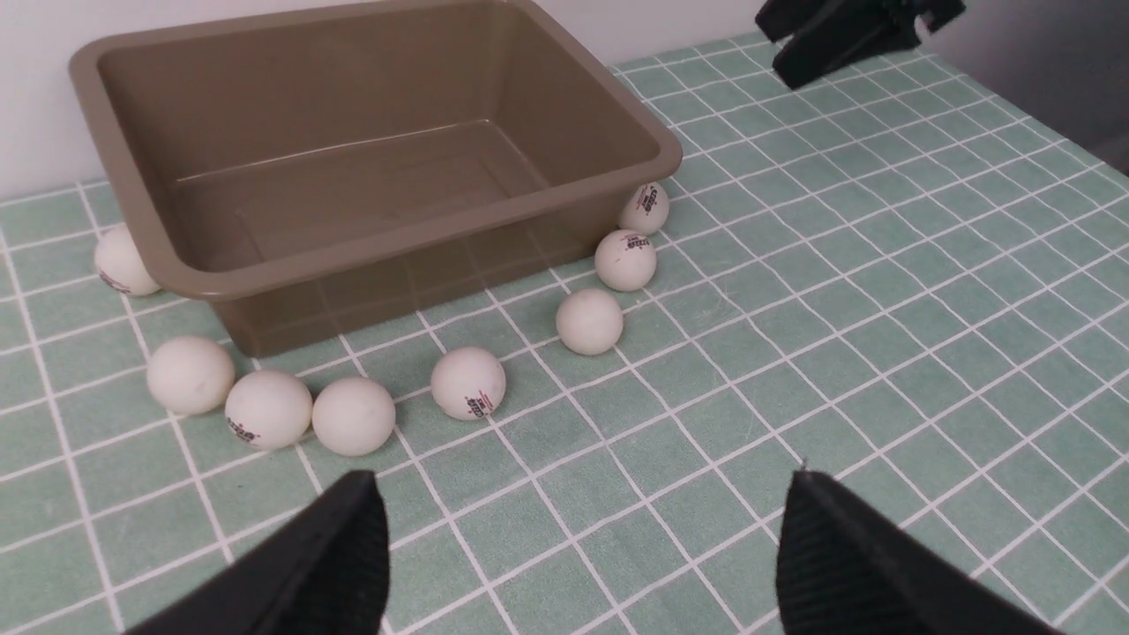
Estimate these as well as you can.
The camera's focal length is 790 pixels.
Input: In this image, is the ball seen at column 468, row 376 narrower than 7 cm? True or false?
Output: true
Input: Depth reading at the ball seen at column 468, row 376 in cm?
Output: ~42.2 cm
